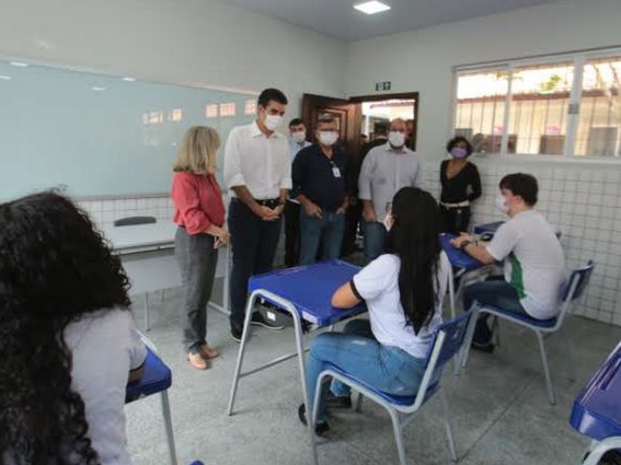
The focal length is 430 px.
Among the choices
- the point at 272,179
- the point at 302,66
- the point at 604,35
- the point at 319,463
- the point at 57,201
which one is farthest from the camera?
the point at 302,66

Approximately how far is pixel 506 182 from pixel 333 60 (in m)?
3.42

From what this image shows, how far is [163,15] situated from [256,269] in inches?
94.1

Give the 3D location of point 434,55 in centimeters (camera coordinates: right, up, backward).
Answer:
(133, 194, -490)

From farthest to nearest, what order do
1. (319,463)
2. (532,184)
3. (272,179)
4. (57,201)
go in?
1. (272,179)
2. (532,184)
3. (319,463)
4. (57,201)

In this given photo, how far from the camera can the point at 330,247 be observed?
3.89 metres

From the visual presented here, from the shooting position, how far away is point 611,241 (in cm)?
400

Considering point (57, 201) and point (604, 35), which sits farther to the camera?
point (604, 35)

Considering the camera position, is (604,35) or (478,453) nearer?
(478,453)

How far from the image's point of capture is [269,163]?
9.91 ft

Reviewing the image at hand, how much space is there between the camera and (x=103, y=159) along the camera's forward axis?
3.45 m

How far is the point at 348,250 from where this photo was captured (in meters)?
5.45

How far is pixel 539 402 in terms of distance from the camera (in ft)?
8.47

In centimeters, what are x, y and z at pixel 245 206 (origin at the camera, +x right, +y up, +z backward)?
(-44, 18, -287)

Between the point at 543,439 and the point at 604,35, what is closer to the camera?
the point at 543,439

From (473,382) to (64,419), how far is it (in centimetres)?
252

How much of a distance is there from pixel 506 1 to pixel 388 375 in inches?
152

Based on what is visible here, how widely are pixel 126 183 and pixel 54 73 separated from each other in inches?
39.1

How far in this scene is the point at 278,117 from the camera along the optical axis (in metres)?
2.94

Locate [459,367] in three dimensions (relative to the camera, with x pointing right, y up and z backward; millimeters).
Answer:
(922, -846, -2837)

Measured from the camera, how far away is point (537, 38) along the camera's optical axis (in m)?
4.24

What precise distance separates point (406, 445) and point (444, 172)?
313 centimetres

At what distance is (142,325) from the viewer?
10.6 ft
